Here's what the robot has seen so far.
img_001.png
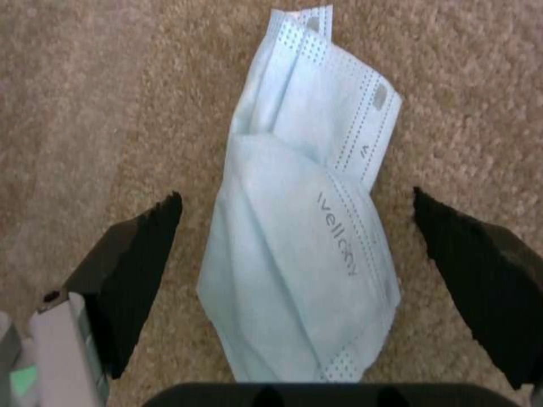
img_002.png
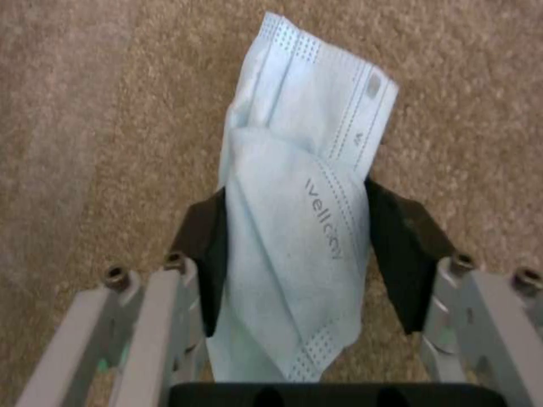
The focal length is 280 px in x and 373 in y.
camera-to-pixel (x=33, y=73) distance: 14.4 cm
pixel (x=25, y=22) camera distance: 14.7 cm
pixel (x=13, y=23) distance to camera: 14.9 cm
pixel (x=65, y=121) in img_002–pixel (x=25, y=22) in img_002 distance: 4.7 cm
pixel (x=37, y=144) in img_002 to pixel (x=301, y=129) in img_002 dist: 13.9 cm
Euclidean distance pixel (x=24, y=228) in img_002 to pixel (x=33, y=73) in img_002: 6.2 cm
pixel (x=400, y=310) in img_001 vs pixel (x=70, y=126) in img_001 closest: Pixel (x=400, y=310) in img_001
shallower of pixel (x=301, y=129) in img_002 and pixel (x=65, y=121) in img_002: Pixel (x=301, y=129) in img_002
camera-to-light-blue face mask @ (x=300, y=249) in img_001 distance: 9.0 cm
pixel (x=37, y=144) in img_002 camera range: 14.4 cm
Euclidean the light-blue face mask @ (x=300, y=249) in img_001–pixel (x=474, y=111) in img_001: 8.4 cm
